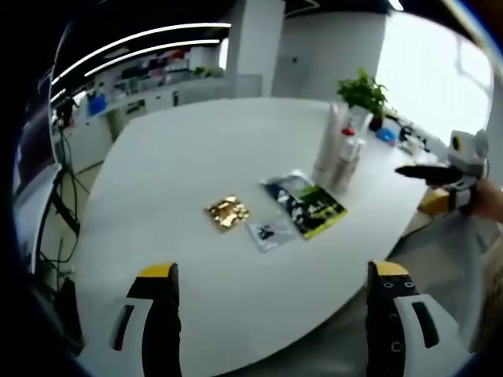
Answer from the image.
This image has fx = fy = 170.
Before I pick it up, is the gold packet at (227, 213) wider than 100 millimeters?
No
